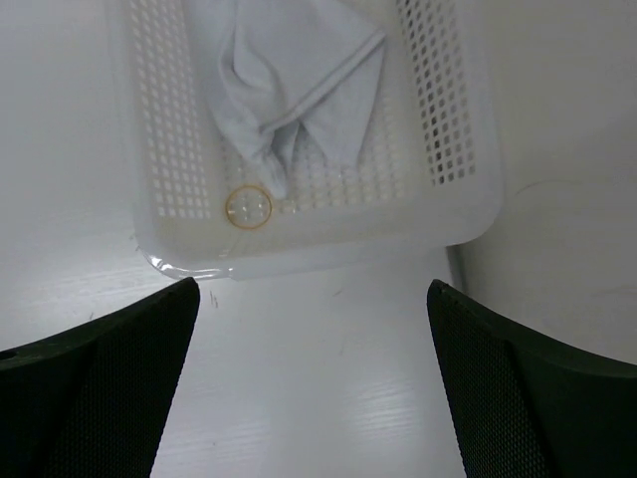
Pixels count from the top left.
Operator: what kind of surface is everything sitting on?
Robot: a smooth, pale, shiny surface
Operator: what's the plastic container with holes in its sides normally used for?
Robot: holding or carrying things
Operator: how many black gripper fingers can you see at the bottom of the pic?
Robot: two
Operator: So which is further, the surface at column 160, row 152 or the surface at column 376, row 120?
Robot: The surface at column 376, row 120
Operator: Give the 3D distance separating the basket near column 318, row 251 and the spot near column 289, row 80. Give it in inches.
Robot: 6.7 in
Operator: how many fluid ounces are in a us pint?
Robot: there are 16 us fluid ounces in a us pint.
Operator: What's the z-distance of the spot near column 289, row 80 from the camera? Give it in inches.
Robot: 13.9 in
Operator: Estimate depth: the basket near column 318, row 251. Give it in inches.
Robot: 11.1 in
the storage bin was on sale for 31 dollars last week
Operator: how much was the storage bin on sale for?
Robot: it was on sale for 31 dollars.
